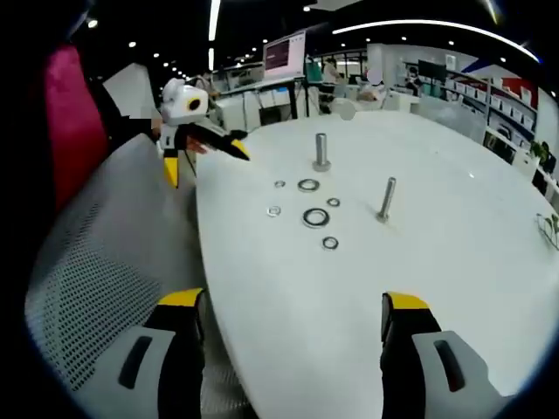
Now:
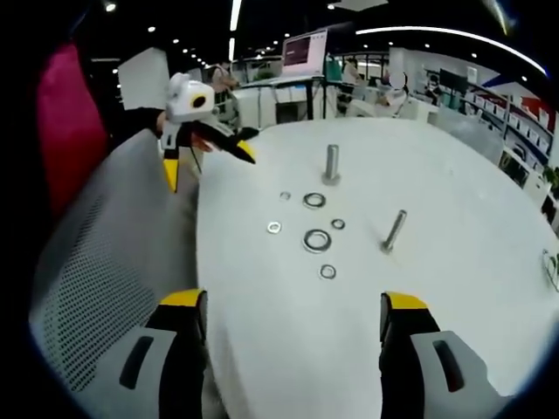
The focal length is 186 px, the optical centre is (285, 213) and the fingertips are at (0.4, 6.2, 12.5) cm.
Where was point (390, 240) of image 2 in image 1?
[385, 209]
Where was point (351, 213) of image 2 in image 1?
[345, 193]
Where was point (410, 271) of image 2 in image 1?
[408, 235]
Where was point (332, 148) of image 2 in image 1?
[320, 137]
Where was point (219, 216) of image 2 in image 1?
[219, 209]
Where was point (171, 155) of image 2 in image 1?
[171, 154]
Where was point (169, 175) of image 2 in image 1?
[169, 171]
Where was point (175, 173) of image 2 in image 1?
[176, 169]
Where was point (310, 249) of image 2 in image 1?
[310, 225]
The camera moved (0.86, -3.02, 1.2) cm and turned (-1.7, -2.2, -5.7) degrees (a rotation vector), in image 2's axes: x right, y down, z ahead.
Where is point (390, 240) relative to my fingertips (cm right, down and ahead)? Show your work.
In image 1: (385, 209)
Lens distortion: too large to triangulate
Estimated depth ≈ 19.1 cm
Right of the camera ≈ 12.3 cm
Down from the camera ≈ 3.2 cm
Offset = (right, down, depth) − fingertips = (12.3, 3.2, 19.1) − (0.4, 6.2, 12.5) = (11.9, -3.0, 6.6) cm
Between the fingers? no
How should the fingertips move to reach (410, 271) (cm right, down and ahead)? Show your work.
In image 1: (408, 235)
Lens distortion: too large to triangulate
Estimated depth ≈ 17.6 cm
Right of the camera ≈ 14.8 cm
Down from the camera ≈ 6.8 cm
Offset = (right, down, depth) − fingertips = (14.8, 6.8, 17.6) − (0.4, 6.2, 12.5) = (14.4, 0.6, 5.1) cm
Between the fingers? no
